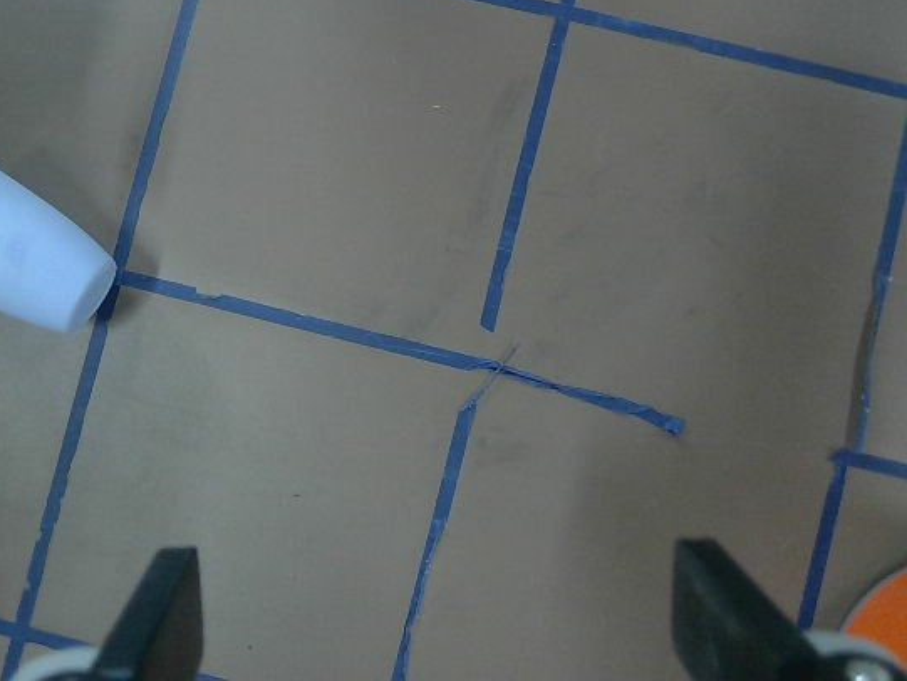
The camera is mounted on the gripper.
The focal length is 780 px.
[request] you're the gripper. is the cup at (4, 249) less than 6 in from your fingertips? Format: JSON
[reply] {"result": false}
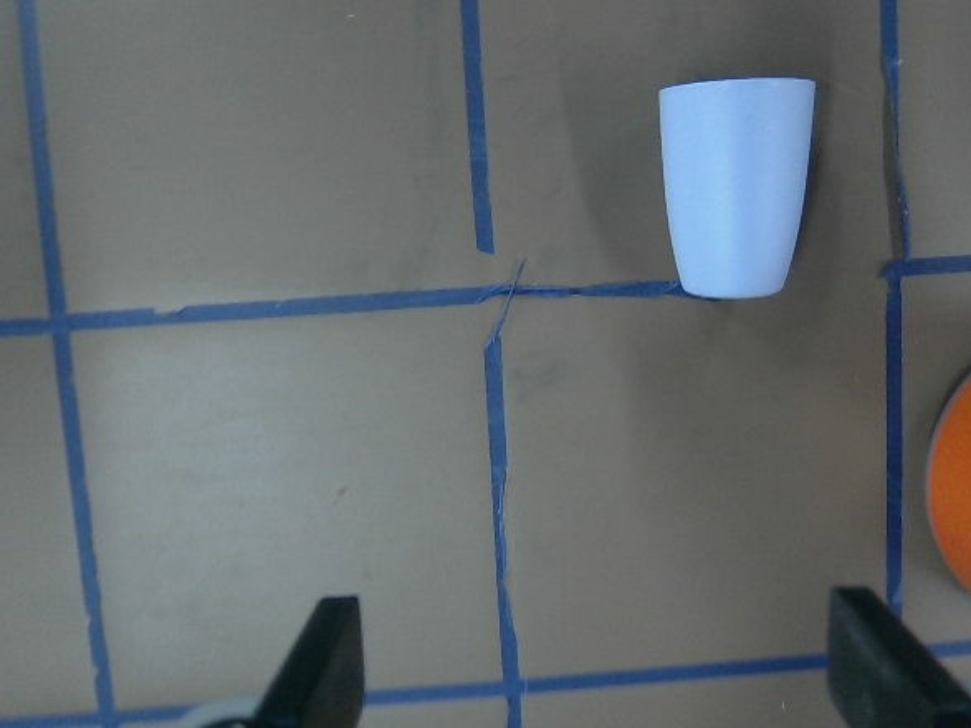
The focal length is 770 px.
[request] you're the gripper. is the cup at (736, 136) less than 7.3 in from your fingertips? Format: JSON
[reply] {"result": false}
